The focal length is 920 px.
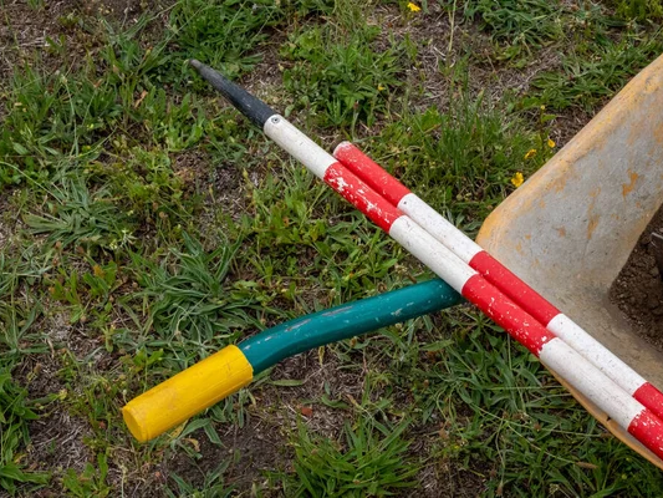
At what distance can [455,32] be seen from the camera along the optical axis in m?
3.04

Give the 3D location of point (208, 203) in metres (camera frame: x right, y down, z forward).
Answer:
(-0.36, -0.13, 2.69)

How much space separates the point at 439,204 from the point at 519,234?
806 mm

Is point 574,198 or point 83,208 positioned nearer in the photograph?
point 574,198

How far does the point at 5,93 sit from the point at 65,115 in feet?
0.69

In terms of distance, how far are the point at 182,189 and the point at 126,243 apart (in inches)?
9.2

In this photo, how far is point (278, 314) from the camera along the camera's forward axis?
2.47 m

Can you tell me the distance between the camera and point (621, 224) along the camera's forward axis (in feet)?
6.81

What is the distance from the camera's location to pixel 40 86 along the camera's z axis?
2.84 metres

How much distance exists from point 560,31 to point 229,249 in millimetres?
1330

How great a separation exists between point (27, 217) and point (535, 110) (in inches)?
61.1

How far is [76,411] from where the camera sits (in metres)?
2.30

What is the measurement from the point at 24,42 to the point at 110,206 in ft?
2.50

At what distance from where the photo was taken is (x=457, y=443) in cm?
224

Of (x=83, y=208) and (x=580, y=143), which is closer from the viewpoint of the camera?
(x=580, y=143)

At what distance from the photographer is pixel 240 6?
300 cm

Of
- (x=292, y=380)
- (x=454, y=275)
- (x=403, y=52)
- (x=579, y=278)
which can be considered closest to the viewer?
(x=454, y=275)

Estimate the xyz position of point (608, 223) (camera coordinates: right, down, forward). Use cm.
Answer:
(62, -6, 204)

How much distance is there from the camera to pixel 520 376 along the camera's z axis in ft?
7.76

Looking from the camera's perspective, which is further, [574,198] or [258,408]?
[258,408]

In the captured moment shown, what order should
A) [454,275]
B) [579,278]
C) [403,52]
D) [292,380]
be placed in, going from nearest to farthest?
1. [454,275]
2. [579,278]
3. [292,380]
4. [403,52]

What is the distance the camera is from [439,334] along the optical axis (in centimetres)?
243

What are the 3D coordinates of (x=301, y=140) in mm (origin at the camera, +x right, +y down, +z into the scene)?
(-60, -218, 1854)
